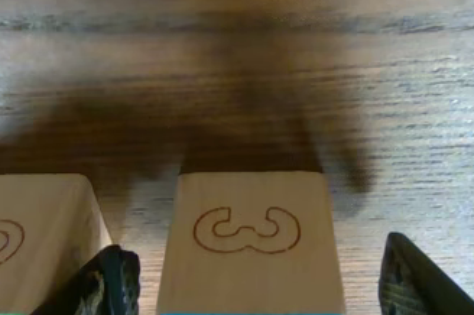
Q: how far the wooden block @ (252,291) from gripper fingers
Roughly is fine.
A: 2 centimetres
